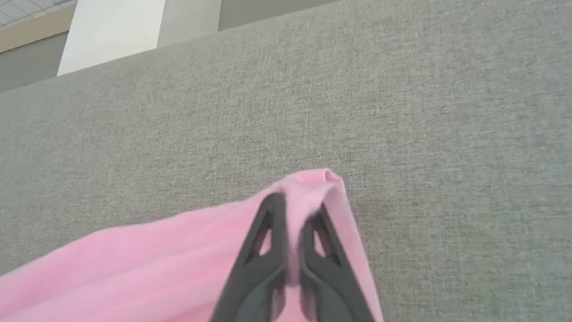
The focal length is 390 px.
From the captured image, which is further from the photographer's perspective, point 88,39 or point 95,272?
point 88,39

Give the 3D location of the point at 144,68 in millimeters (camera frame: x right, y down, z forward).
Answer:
(-93, -61, 260)

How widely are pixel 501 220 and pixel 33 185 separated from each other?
0.866 ft

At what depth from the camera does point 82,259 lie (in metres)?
0.193

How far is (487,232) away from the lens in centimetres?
14.3

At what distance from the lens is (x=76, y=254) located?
0.195m

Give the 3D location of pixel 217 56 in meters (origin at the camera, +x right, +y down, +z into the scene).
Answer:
(-0.041, -0.063, 0.238)

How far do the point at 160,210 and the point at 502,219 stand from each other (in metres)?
0.154

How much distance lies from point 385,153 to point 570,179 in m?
0.066

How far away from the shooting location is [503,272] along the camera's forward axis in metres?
0.137

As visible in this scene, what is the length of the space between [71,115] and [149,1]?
439mm

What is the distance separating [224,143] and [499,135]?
12.5 cm

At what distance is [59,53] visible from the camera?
943mm

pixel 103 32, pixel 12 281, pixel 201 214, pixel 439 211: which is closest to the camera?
pixel 439 211

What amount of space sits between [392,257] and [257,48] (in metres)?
0.139

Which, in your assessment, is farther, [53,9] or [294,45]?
[53,9]

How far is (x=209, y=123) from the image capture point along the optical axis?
0.705 ft

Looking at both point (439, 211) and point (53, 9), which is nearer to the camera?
point (439, 211)

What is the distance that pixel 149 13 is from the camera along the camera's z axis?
2.053ft

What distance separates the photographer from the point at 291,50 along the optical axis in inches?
8.54

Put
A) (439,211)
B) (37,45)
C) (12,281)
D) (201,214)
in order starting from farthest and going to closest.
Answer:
(37,45) > (12,281) > (201,214) > (439,211)

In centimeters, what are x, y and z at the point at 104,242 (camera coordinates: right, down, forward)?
(-8.9, 4.0, 19.2)

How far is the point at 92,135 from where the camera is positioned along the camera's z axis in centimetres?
24.9
